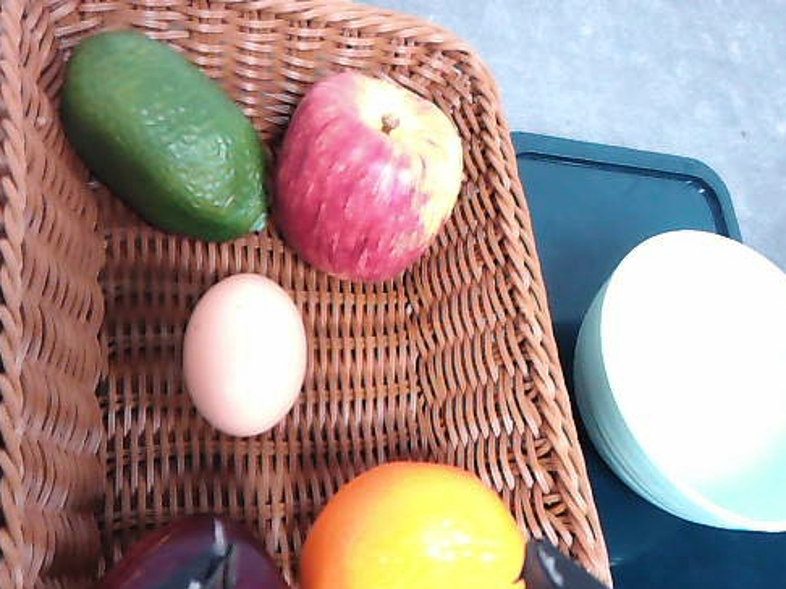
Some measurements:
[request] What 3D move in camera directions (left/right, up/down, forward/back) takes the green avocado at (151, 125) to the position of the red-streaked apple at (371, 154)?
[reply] Right by 7.5 centimetres; down by 0.8 centimetres; forward by 0.6 centimetres
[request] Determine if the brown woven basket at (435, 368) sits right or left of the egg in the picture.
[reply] Right
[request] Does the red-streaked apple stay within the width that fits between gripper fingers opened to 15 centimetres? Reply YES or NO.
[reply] YES
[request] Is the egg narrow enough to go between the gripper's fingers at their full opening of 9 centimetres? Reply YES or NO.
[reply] YES
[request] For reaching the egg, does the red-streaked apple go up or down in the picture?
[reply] Down
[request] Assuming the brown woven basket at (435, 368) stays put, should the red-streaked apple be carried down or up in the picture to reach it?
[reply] Down
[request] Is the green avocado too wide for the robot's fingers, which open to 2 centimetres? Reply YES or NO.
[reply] YES
